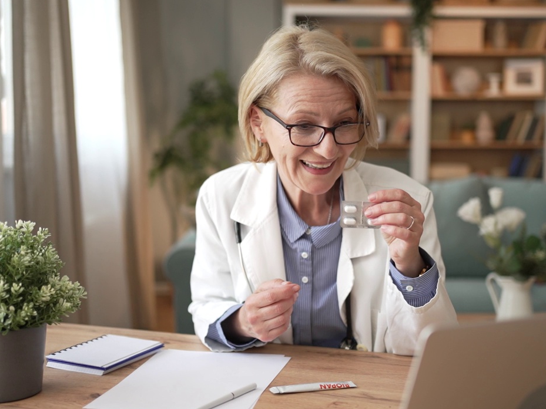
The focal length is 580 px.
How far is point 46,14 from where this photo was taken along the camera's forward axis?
8.16 ft

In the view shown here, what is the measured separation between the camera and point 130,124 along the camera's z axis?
3625 mm

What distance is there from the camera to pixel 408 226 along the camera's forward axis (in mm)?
1076

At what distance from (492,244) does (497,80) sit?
302 centimetres

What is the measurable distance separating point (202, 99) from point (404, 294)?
368cm

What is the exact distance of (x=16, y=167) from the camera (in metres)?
2.36

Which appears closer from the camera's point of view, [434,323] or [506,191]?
[434,323]

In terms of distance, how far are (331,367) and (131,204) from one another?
8.95 ft

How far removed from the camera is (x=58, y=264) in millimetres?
924

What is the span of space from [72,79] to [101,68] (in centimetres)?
64

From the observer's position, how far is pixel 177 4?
481 cm

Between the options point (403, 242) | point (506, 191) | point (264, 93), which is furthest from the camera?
point (506, 191)

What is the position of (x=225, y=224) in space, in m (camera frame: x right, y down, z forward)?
(-0.11, 0.05, 1.39)

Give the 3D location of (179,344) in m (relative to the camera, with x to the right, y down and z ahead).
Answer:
(-0.19, 0.29, 1.19)

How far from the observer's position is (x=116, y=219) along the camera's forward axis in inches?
132

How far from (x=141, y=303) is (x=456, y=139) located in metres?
2.87

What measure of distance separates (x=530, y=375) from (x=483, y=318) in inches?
79.4

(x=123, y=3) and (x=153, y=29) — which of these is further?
(x=153, y=29)

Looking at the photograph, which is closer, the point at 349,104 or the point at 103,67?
the point at 349,104

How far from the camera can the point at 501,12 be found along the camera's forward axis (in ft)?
14.6

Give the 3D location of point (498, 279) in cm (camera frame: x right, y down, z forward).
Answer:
(81, 27, 202)

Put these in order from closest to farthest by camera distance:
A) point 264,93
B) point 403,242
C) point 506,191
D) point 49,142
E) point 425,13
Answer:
point 403,242
point 264,93
point 49,142
point 506,191
point 425,13

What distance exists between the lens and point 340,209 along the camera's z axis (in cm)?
148
